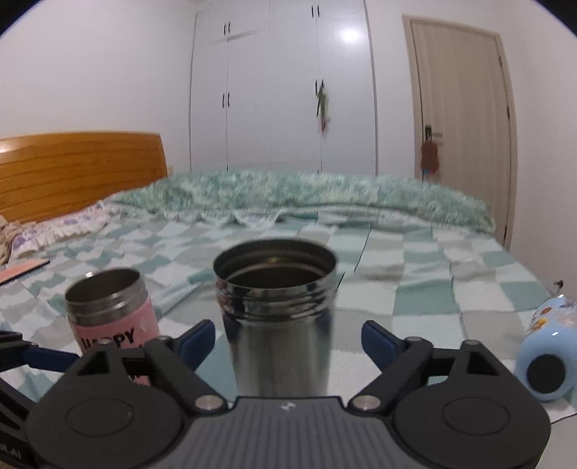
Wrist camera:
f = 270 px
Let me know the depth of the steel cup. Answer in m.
0.116 m

